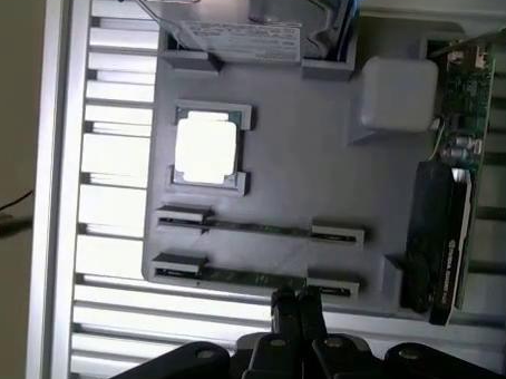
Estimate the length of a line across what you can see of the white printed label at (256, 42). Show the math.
Actual span ~ 6.2 cm
Edge pixels: (194, 39), (300, 45)
Span in pixels = sqrt((300 - 194)**2 + (45 - 39)**2) = 106 px
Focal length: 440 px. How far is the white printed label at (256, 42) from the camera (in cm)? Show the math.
Depth = focal length * actual span / span in pixels = 440 * 6.2 / 106 = 25.7 cm
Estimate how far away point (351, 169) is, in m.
0.312
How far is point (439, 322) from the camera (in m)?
0.246
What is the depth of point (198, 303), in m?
0.335
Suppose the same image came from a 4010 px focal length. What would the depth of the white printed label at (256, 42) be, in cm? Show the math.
Depth = focal length * actual span / span in pixels = 4010 * 6.2 / 106 = 234.5 cm
